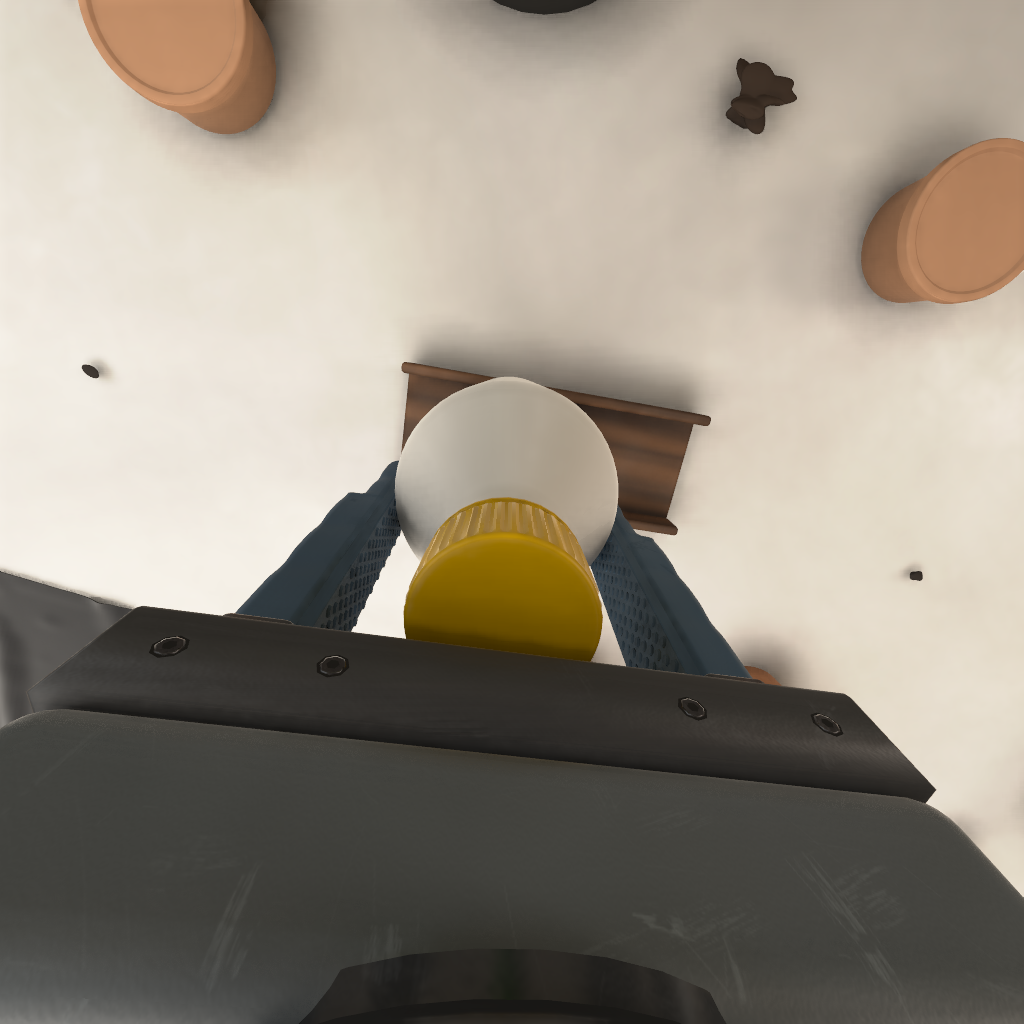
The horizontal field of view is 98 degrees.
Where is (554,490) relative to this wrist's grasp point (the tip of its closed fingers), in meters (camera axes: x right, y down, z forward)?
(0.017, -0.001, -0.087)

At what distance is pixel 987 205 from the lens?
0.949 ft

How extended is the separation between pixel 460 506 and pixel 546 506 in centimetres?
2.2

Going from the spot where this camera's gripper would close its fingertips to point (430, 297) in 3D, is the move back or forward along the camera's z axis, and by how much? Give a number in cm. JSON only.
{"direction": "forward", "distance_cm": 13.9}

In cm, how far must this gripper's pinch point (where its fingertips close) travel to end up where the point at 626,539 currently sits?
6.9

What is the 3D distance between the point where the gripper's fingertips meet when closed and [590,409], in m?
0.19

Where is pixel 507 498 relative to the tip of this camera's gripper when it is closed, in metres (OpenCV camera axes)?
(0.004, 0.002, -0.110)

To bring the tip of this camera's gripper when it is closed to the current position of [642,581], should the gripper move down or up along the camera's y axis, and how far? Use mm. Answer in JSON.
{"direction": "down", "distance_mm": 26}

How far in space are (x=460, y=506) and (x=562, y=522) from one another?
30mm

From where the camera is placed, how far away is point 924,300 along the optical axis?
33.0 cm

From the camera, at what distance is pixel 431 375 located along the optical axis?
32.9 centimetres

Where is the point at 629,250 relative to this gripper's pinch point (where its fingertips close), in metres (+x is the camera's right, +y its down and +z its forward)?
(0.096, -0.195, 0.131)

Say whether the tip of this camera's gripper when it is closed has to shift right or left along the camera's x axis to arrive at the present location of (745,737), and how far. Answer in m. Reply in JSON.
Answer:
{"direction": "right", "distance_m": 0.042}

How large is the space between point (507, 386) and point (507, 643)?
0.10m

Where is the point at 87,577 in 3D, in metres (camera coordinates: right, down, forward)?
(-0.398, 0.061, 0.415)

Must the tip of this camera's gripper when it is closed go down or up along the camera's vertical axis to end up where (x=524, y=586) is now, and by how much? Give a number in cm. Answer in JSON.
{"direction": "down", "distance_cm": 1.9}

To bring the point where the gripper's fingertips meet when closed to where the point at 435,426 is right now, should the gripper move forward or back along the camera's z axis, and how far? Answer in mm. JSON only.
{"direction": "back", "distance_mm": 61}

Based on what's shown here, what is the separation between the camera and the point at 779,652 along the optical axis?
0.45m

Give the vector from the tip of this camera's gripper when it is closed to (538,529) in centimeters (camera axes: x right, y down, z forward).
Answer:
(1.0, 0.9, -12.4)

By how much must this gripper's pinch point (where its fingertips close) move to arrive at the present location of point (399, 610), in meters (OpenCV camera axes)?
(-0.104, 0.101, 0.221)
